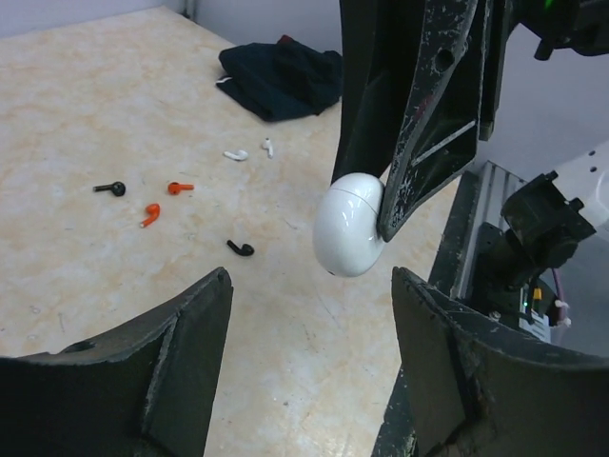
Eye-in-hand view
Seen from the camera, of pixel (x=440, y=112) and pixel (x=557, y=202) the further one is pixel (x=557, y=202).
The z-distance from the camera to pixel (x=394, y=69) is 19cm.
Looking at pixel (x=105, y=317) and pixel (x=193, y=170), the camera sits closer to pixel (x=105, y=317).
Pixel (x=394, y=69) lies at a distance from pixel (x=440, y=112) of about 3cm.
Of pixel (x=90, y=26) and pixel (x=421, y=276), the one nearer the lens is pixel (x=421, y=276).
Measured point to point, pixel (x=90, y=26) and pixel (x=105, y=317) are 57cm apart.
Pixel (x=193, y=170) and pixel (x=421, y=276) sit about 32cm from each other.
